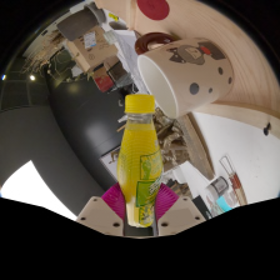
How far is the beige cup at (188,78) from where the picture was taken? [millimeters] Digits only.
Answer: 73
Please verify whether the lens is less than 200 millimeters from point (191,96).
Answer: yes
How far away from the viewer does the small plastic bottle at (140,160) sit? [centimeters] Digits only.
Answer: 10.1
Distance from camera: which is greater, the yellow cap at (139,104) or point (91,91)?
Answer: point (91,91)
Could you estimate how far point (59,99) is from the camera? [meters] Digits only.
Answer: 2.126
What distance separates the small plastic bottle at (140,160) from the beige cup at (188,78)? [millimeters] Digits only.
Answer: 85
